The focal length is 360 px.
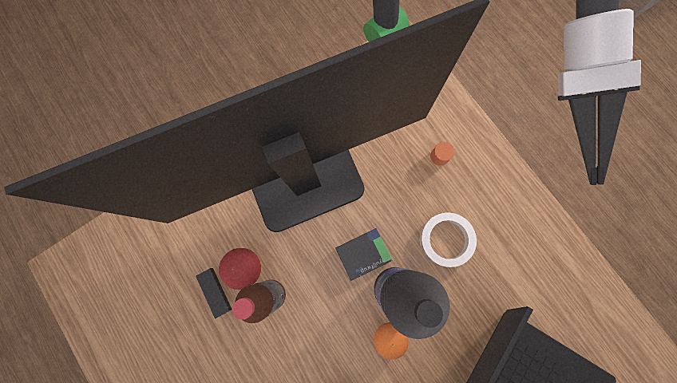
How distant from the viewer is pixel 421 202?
75.3 centimetres

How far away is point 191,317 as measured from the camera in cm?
72.6

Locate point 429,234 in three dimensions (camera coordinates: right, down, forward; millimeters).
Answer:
(181, 84, 717)

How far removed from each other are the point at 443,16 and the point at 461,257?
18.75 inches

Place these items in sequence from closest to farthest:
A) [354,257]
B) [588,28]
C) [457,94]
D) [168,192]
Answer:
[588,28], [168,192], [354,257], [457,94]

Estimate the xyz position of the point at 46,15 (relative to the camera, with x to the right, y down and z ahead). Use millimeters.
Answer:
(-1531, -924, 1905)

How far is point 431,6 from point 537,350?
1701mm

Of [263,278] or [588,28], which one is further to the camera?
[263,278]

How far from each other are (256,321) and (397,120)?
40.7 centimetres

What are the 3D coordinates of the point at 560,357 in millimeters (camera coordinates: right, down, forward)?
(417, 312, 681)

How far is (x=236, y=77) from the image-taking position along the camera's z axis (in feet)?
5.94

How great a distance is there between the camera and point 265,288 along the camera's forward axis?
1.988 ft

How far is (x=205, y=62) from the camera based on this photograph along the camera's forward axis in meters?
1.83

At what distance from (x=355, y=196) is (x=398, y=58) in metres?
0.38

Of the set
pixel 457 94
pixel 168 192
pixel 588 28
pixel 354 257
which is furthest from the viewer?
pixel 457 94

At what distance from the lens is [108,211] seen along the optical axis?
1.615 feet

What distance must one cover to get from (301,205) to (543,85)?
1.56m

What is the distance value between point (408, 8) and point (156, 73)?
1314 mm

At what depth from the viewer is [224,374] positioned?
706 millimetres

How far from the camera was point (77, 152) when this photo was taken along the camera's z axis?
1.77 meters

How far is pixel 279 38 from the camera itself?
1840 millimetres

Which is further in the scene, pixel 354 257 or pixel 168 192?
pixel 354 257

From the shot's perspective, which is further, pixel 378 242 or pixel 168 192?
pixel 378 242
